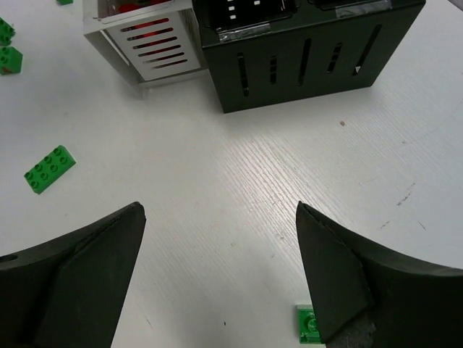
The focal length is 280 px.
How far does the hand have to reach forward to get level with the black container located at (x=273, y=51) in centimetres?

17.4 centimetres forward.

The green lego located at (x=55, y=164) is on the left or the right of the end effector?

Left, judging by the image.

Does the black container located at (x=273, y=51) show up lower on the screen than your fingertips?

No.

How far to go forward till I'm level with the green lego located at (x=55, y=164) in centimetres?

16.6 centimetres.

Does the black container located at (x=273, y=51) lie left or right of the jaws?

Looks like right.

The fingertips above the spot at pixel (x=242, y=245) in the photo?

Yes.

